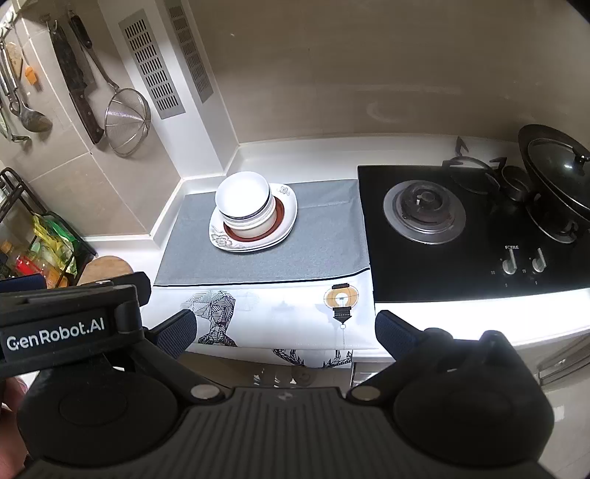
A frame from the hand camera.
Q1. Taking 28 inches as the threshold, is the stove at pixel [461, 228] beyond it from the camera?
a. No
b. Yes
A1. a. No

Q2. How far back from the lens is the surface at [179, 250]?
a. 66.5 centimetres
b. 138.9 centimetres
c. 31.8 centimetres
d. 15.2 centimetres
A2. a. 66.5 centimetres

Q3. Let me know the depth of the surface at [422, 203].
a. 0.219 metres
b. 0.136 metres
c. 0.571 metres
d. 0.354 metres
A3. c. 0.571 metres

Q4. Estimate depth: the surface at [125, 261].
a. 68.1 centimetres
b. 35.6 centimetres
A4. a. 68.1 centimetres

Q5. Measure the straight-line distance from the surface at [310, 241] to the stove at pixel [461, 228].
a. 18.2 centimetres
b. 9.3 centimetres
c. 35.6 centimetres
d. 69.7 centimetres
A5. c. 35.6 centimetres

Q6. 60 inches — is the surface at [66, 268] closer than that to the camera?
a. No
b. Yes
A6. b. Yes

